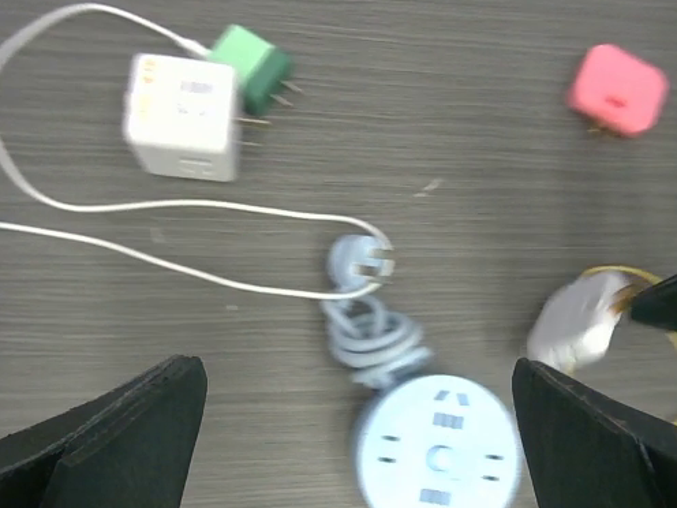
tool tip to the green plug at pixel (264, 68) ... 26.8 centimeters
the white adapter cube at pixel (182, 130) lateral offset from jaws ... left: 10.1 centimeters
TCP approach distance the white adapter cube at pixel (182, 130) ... 18.6 centimeters
